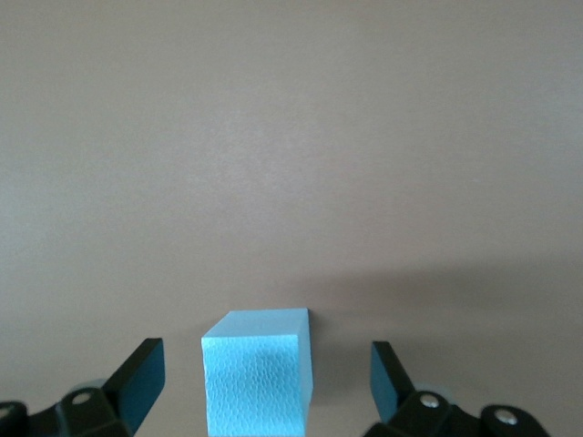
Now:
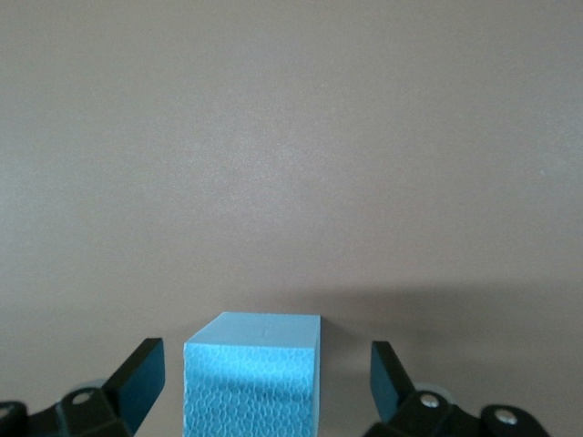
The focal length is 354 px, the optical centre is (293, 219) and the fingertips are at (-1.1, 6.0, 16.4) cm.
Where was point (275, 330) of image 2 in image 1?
[270, 323]
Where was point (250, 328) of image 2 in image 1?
[251, 322]
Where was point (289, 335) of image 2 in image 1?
[279, 326]
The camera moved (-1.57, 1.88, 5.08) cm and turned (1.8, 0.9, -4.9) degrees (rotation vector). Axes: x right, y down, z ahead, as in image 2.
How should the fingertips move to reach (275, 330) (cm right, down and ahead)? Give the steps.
Match in image 1: (270, 323)
Lens distortion: small
Corrected for the turn = (270, 323) rotated by (-1.8, -0.9, 4.9) degrees = (255, 333)
Shift in x = 255 - 275 = -20 px
Pixels from centre = 255 - 293 = -38 px
Depth = (focal length * move right - pixels from centre * move ahead) / shift = (354 * (-1.57) - (-38) * 5.08) / (-20) = (-555.78 - (-193.04)) / (-20) = -362.74 / (-20) = 18.1 cm
Right of the camera = (x - centre x) * depth / focal length = (275 - 293) * 18.1 / 354 = -0.9 cm
Down from the camera = (y - centre y) * depth / focal length = (330 - 219) * 18.1 / 354 = 5.7 cm
Offset = (right, down, depth) - fingertips = (-0.9, 5.7, 18.1) - (-1.1, 6.0, 16.4) = (0.2, -0.3, 1.7) cm
Between the fingers? no
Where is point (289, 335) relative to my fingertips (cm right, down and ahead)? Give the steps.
Match in image 1: (279, 326)
Lens distortion: small
Corrected for the turn = (279, 326) rotated by (-1.8, -0.9, 4.9) degrees = (264, 337)
Shift in x = 264 - 289 = -25 px
Pixels from centre = 264 - 293 = -29 px
Depth = (focal length * move right - pixels from centre * move ahead) / shift = (354 * (-1.57) - (-29) * 5.08) / (-25) = (-555.78 - (-147.32)) / (-25) = -408.46 / (-25) = 16.3 cm
Right of the camera = (x - centre x) * depth / focal length = (289 - 293) * 16.3 / 354 = -0.2 cm
Down from the camera = (y - centre y) * depth / focal length = (335 - 219) * 16.3 / 354 = 5.3 cm
Offset = (right, down, depth) - fingertips = (-0.2, 5.3, 16.3) - (-1.1, 6.0, 16.4) = (0.9, -0.7, -0.1) cm
Between the fingers? yes
